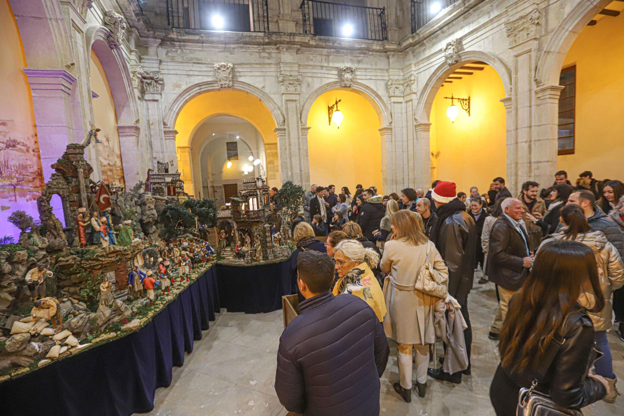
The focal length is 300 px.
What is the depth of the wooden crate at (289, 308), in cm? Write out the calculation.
Edges: (284, 295), (286, 327)
Real size ≈ 29.5 cm
Apparent size = √((286 − 284)² + (327 − 295)²) = 32 px
Distance = focal length × real size / apparent size = 300 × 29.5 / 32 = 276.6 cm
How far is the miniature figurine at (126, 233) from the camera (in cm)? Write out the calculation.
Edges: (126, 220), (125, 246)
Real size ≈ 32.1 cm
Apparent size = √((126 − 125)² + (246 − 220)²) = 26 px
Distance = focal length × real size / apparent size = 300 × 32.1 / 26 = 370.4 cm
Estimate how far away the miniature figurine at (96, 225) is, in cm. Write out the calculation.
Edges: (95, 211), (96, 243)
Real size ≈ 37.2 cm
Apparent size = √((96 − 95)² + (243 − 211)²) = 32 px
Distance = focal length × real size / apparent size = 300 × 37.2 / 32 = 348.8 cm
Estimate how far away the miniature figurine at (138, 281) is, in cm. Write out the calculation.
Edges: (137, 267), (132, 295)
Real size ≈ 33.8 cm
Apparent size = √((137 − 132)² + (295 − 267)²) = 28 px
Distance = focal length × real size / apparent size = 300 × 33.8 / 28 = 362.1 cm
